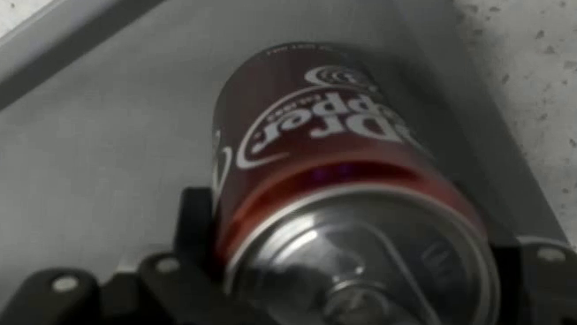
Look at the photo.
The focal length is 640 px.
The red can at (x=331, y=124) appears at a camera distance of 14.6 centimeters.
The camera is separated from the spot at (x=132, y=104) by 22.2 centimeters.
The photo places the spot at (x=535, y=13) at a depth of 22.0 centimeters.
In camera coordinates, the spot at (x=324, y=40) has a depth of 21.7 centimeters.
